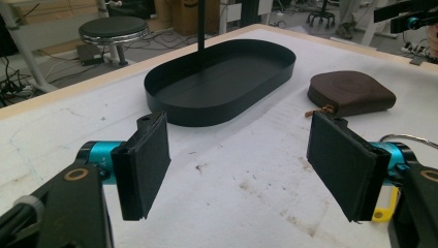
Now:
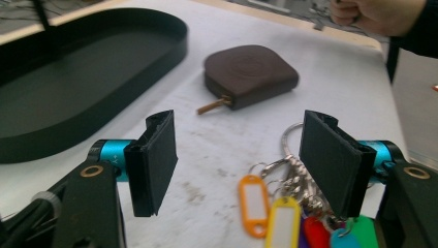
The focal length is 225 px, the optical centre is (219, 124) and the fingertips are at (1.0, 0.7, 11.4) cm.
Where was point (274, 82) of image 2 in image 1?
[372, 99]
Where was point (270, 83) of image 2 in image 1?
[368, 99]
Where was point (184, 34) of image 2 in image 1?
[293, 60]
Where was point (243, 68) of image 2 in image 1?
[344, 87]
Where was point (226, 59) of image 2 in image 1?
[329, 79]
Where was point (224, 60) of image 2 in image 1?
[327, 79]
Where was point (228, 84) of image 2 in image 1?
[332, 96]
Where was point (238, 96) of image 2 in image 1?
[340, 106]
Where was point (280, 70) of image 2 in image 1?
[378, 91]
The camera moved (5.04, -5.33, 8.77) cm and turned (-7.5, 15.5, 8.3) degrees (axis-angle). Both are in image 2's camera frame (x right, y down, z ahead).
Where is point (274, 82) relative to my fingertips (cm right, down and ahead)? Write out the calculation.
In image 1: (372, 99)
Lens distortion: small
Without the rotation = (372, 99) rotated by (7.5, -15.5, -8.3) degrees = (292, 58)
Parallax in y = 58 - 82 = -24 px
Pixels from centre = 58 - 124 = -66 px
Depth = (focal length * move down - pixels from centre * move ahead) / parallax = (225 * (-5.33) - (-66) * 8.77) / (-24) = (-1199.25 - (-578.82)) / (-24) = -620.43 / (-24) = 25.9 cm
Right of the camera = (x - centre x) * depth / focal length = (274 - 219) * 25.9 / 225 = 6.3 cm
Down from the camera = (y - centre y) * depth / focal length = (82 - 124) * 25.9 / 225 = -4.8 cm
From the fingertips = (right, down, depth) - fingertips = (6.3, -4.8, 25.9) - (1.0, 0.7, 11.4) = (5.3, -5.5, 14.5) cm
Between the fingers? no
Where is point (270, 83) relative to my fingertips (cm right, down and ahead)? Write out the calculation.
In image 1: (368, 99)
Lens distortion: small
Without the rotation = (368, 99) rotated by (7.5, -15.5, -8.3) degrees = (289, 58)
Parallax in y = 58 - 83 = -25 px
Pixels from centre = 58 - 124 = -66 px
Depth = (focal length * move down - pixels from centre * move ahead) / parallax = (225 * (-5.33) - (-66) * 8.77) / (-25) = (-1199.25 - (-578.82)) / (-25) = -620.43 / (-25) = 24.8 cm
Right of the camera = (x - centre x) * depth / focal length = (270 - 219) * 24.8 / 225 = 5.6 cm
Down from the camera = (y - centre y) * depth / focal length = (83 - 124) * 24.8 / 225 = -4.5 cm
From the fingertips = (right, down, depth) - fingertips = (5.6, -4.5, 24.8) - (1.0, 0.7, 11.4) = (4.6, -5.2, 13.4) cm
Between the fingers? no
